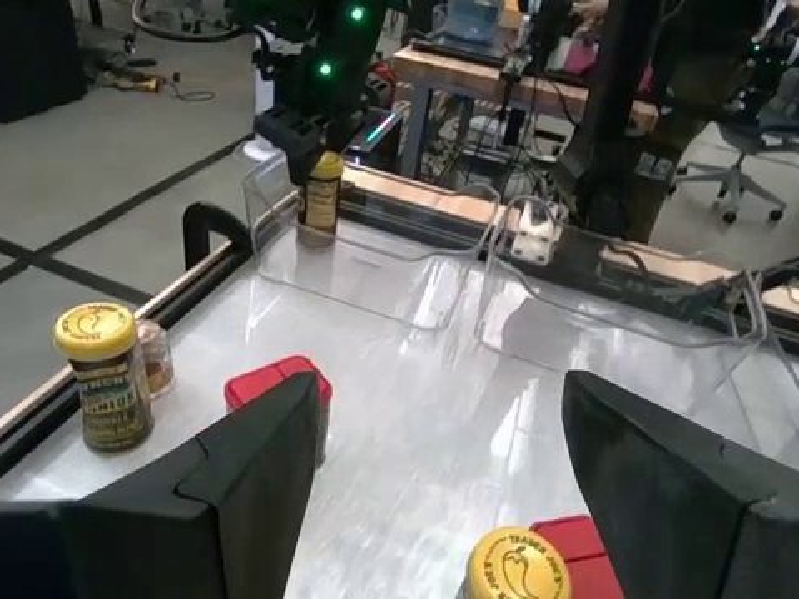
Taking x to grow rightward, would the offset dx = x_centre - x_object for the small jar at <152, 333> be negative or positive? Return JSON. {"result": "positive"}
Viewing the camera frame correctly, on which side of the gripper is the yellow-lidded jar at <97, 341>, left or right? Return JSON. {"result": "left"}
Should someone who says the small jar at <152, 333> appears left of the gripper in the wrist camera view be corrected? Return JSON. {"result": "no"}
